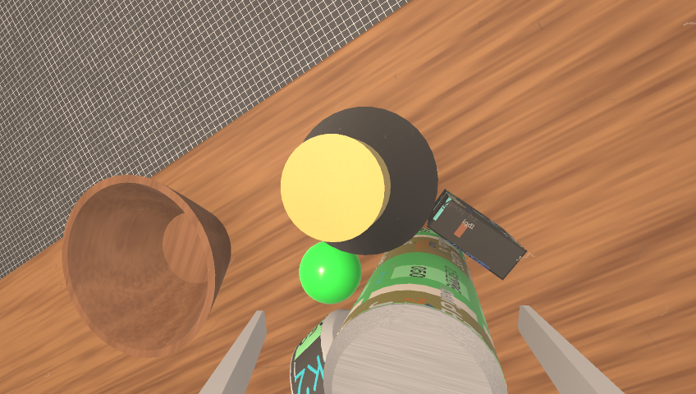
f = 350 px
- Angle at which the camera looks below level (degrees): 75
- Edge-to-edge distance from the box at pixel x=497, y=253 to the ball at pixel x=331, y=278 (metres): 0.052
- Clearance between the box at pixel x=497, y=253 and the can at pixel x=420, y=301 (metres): 0.006
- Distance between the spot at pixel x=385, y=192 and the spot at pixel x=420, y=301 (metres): 0.034
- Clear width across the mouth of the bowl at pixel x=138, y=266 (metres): 0.105
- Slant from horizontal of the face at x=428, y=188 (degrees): 59
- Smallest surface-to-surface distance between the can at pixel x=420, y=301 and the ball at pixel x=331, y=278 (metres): 0.011
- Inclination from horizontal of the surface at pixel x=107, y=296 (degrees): 66
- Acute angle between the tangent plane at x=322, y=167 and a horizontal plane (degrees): 0
